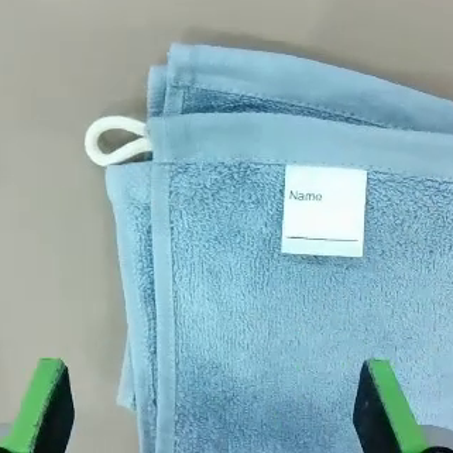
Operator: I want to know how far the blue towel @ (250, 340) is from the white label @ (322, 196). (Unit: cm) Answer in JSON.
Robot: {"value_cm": 7.2}
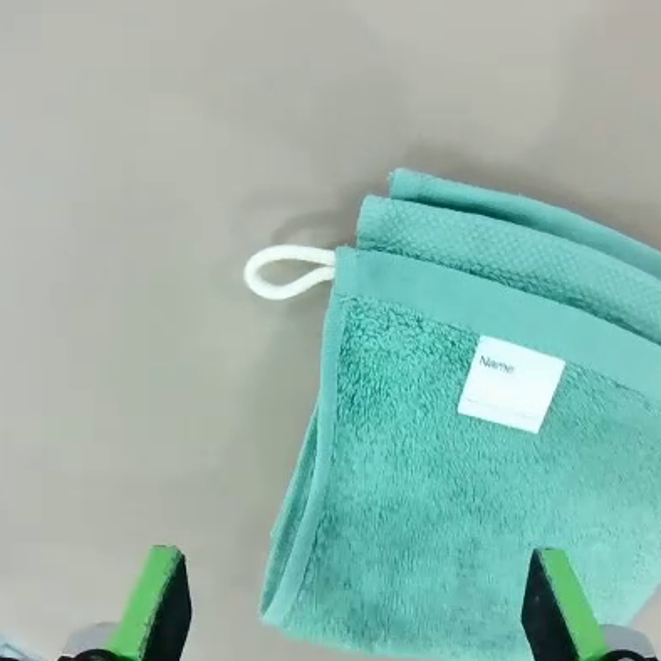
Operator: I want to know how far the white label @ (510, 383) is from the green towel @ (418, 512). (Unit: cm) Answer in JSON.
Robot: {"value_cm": 6.2}
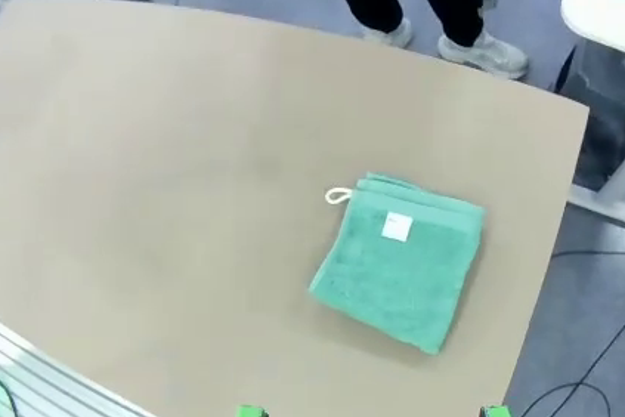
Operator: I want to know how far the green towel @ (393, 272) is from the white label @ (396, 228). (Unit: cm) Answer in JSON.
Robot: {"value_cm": 5.7}
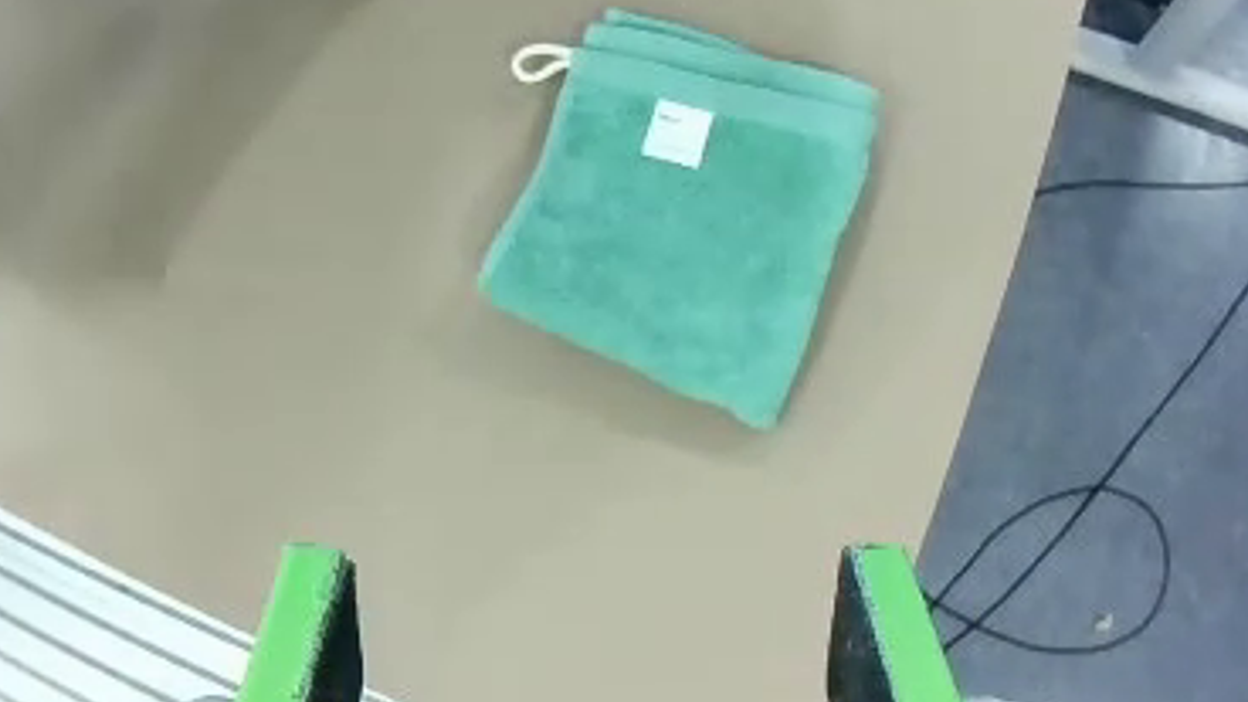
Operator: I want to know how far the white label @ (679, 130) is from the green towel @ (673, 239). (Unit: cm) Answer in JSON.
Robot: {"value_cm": 6.0}
